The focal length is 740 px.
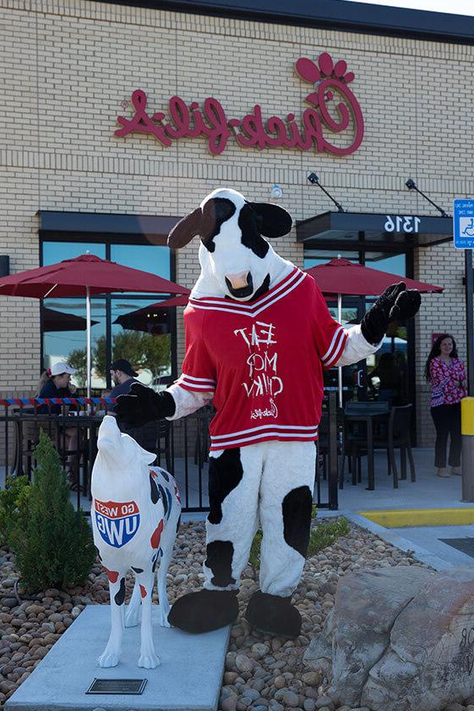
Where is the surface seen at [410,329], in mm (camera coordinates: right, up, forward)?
(2913, 443, 12414)

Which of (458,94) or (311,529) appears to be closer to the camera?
(311,529)

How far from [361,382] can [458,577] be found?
9109 mm

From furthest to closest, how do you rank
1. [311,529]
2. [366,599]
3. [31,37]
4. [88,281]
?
1. [31,37]
2. [88,281]
3. [311,529]
4. [366,599]

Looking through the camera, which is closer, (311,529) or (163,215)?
(311,529)

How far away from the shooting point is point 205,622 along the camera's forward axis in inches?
141

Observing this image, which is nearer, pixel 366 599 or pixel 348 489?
pixel 366 599

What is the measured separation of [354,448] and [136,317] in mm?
4422

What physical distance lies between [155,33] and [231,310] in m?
8.94

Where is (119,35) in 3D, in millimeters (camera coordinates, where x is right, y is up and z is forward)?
(-1755, 4782, 11031)

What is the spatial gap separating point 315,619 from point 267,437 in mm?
1138

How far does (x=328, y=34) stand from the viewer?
39.2ft

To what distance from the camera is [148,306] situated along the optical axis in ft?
36.0

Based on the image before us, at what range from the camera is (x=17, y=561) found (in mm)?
4447

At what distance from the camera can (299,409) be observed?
141 inches

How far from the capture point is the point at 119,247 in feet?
37.4

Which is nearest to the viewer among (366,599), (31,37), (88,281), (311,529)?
(366,599)

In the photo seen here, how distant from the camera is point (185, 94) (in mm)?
11332

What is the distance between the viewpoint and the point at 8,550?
18.1 ft

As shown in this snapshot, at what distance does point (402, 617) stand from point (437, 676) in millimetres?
253

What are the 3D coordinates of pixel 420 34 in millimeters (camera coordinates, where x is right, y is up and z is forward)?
(3081, 5377, 12350)

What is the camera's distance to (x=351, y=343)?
3.70 meters

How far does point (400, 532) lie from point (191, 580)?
2331 mm
